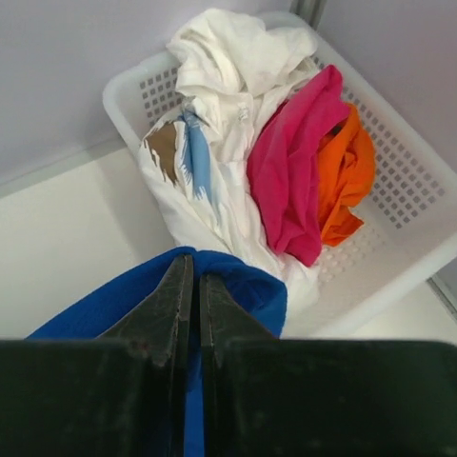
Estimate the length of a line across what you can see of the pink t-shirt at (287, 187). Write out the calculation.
True size ≈ 17.4 cm
Endpoints: (274, 252), (309, 81)
Size in the image = √((309 − 274)² + (252 − 81)²) = 175 px
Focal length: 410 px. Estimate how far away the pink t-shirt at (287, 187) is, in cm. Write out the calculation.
Depth = focal length × true size / size in the image = 410 × 17.4 / 175 = 40.8 cm
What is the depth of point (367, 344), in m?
0.034
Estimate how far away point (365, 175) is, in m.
0.431
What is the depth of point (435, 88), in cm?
41.7
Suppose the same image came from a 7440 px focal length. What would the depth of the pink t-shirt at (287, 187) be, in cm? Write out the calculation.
Depth = focal length × true size / size in the image = 7440 × 17.4 / 175 = 739.7 cm
